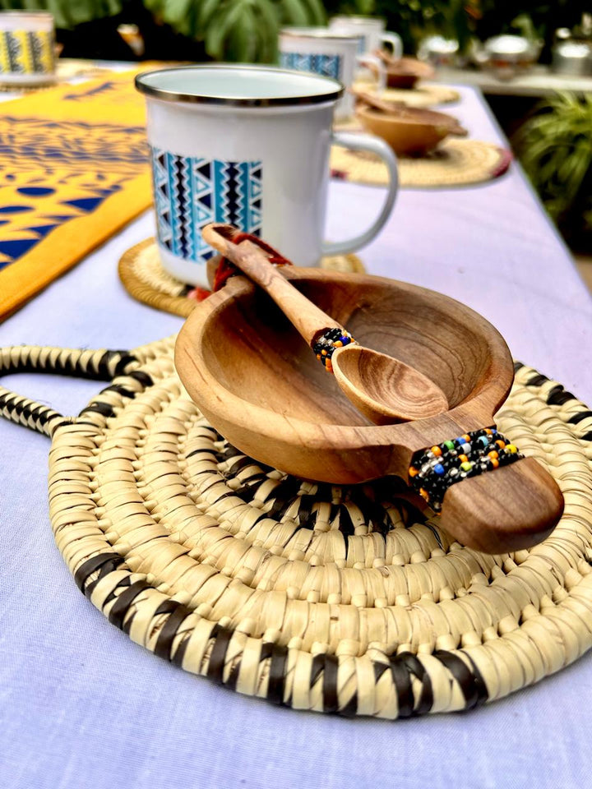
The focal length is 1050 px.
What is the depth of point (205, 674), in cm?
31.6
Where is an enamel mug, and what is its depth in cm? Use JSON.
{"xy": [247, 160], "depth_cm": 45.3}
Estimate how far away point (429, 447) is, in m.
0.319
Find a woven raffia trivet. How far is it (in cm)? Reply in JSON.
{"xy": [173, 290], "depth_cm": 49.5}
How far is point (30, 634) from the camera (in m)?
0.330
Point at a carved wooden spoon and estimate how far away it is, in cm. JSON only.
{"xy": [335, 342], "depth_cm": 37.3}
